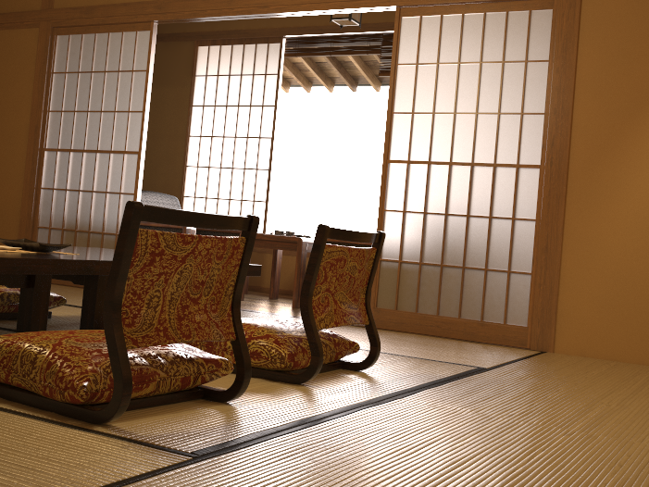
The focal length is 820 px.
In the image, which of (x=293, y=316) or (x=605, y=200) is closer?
(x=605, y=200)

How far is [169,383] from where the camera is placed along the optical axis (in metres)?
2.28

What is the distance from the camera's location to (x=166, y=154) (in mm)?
7906

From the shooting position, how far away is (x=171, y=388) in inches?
90.6

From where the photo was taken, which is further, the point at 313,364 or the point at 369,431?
the point at 313,364

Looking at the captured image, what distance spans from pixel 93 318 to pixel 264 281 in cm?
427

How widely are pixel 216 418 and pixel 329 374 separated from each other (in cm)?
92

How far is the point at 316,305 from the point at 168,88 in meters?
5.57

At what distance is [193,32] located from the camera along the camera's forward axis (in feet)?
25.5

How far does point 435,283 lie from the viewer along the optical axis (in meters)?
7.11

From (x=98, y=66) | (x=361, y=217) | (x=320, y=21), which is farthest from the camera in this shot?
(x=361, y=217)

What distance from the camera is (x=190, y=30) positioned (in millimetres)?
7805

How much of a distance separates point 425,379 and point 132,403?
128cm

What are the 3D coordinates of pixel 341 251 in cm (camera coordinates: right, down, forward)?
(6, 3, 287)

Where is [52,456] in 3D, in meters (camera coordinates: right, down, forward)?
(-0.56, 0.44, 1.72)

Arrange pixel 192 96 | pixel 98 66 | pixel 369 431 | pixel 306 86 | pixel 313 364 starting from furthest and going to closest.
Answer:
1. pixel 98 66
2. pixel 306 86
3. pixel 192 96
4. pixel 313 364
5. pixel 369 431

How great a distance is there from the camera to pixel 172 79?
7.90 meters

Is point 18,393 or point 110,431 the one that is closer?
point 110,431

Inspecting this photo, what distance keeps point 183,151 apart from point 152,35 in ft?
6.72

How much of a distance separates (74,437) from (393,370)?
5.28ft

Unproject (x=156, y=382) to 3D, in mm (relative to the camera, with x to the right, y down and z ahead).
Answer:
(-449, 374, 2243)

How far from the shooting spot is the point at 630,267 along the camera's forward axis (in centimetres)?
418

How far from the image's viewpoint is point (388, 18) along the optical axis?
6.78m
